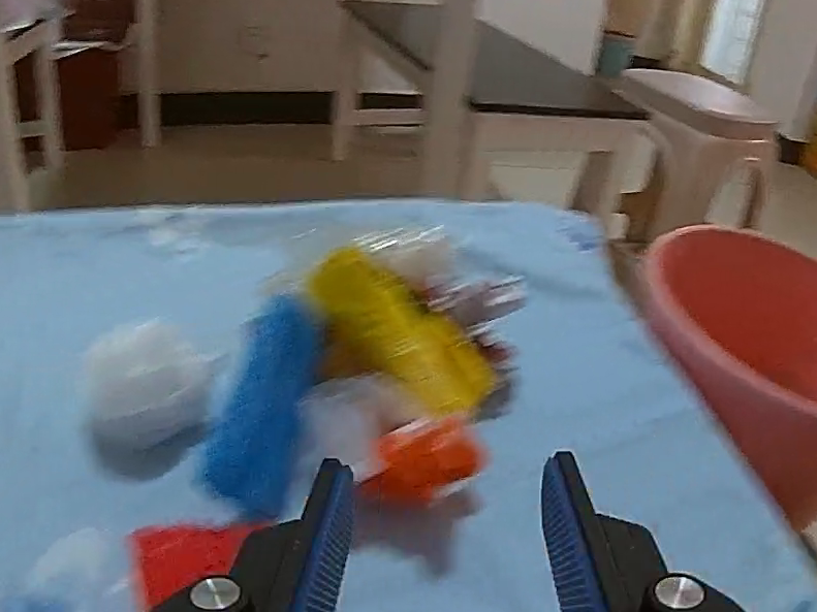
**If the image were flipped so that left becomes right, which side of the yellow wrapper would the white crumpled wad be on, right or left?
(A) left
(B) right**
B

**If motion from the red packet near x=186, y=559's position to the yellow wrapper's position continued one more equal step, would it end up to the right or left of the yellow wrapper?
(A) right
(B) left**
A

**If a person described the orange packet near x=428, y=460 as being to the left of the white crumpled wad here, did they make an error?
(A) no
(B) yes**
B

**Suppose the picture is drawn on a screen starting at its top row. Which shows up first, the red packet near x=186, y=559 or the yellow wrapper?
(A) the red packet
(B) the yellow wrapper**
B

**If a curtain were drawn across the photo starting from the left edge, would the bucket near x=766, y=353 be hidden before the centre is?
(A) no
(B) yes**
A

